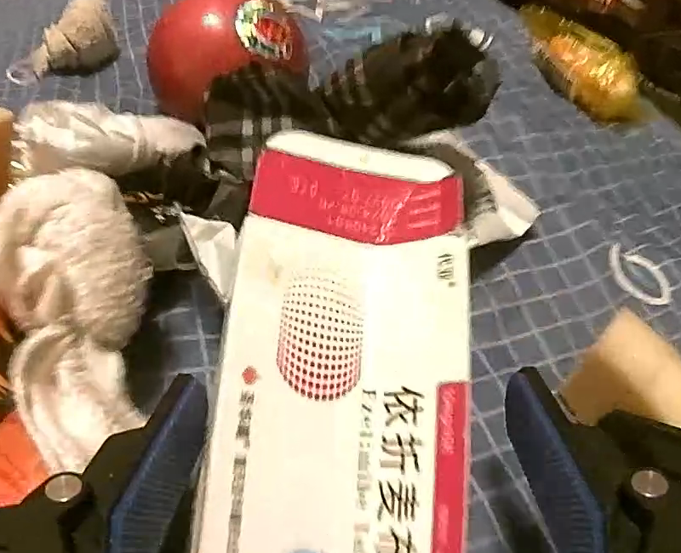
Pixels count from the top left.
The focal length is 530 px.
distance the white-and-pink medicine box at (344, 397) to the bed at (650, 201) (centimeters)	23.1
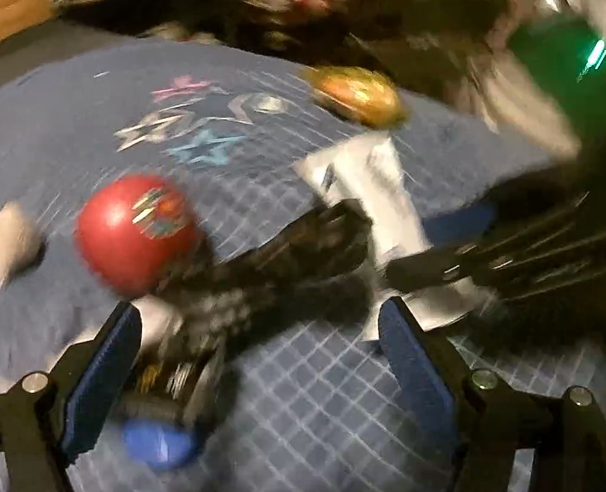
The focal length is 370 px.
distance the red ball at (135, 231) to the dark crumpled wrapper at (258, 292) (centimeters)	7.6
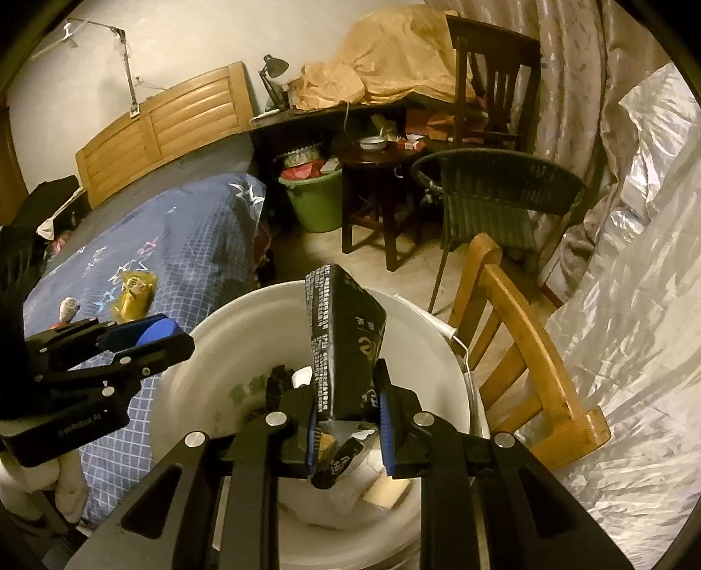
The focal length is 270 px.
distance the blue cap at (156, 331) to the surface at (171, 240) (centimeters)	39.0
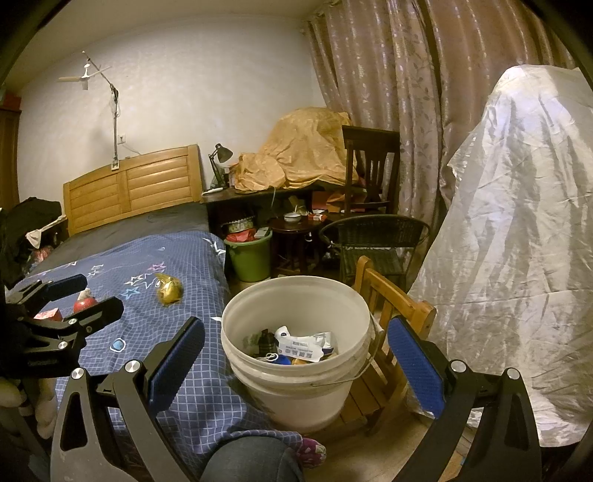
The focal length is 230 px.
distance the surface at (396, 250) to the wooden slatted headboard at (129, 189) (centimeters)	212.2
